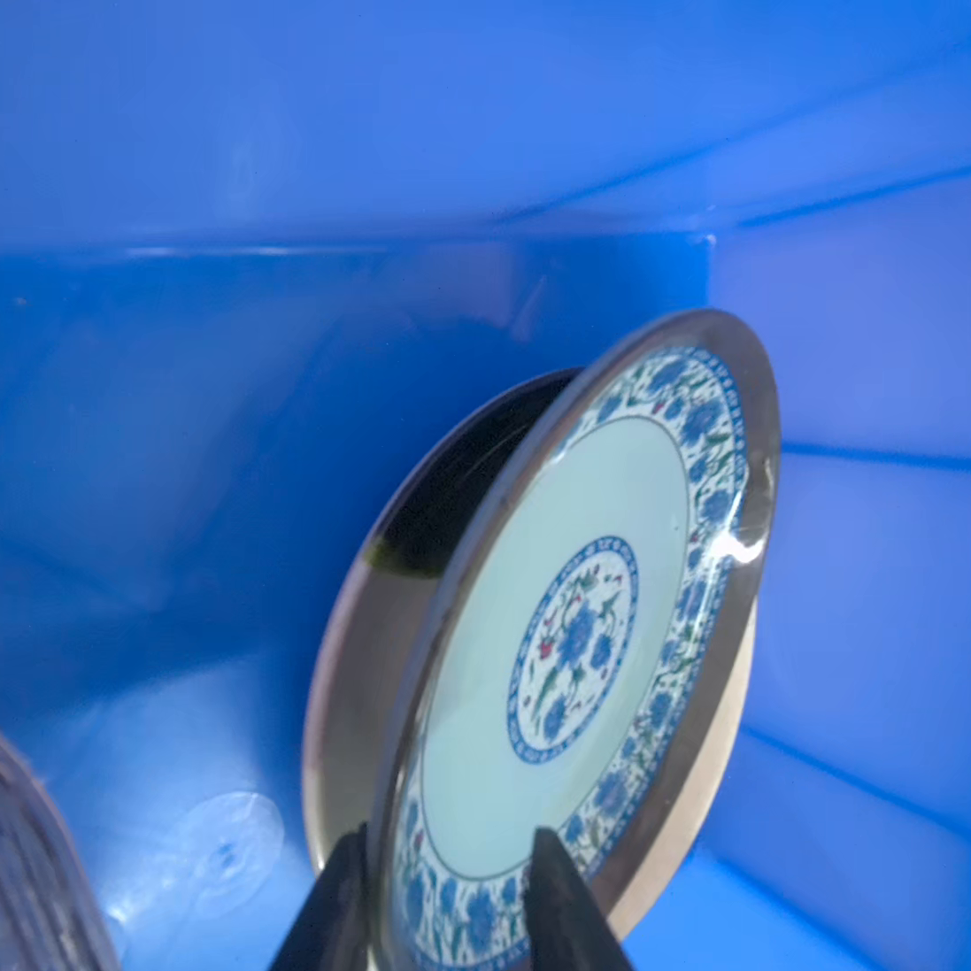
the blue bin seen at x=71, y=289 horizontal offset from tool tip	57 millimeters left.
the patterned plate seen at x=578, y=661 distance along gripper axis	60 millimeters.
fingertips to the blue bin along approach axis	33 millimeters.
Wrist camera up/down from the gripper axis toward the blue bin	Up.
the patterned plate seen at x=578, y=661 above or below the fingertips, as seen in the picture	Above.
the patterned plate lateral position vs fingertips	33 millimeters right.
